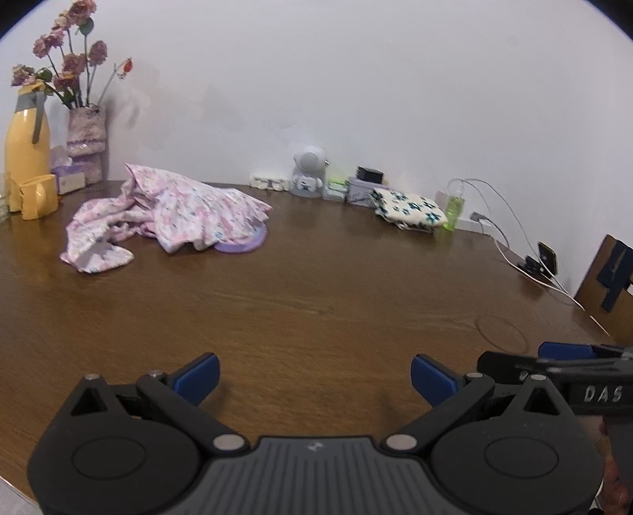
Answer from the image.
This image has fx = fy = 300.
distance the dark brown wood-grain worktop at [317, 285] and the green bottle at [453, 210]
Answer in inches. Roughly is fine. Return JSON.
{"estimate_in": 21}
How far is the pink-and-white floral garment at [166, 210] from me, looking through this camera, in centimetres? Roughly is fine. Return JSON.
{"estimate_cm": 36}
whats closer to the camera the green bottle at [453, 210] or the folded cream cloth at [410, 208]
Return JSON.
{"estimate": "folded cream cloth"}
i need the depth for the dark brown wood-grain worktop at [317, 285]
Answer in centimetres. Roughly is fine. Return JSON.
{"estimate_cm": 33}
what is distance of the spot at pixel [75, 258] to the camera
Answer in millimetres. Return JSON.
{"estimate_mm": 245}
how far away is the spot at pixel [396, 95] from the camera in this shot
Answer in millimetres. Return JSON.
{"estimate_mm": 661}
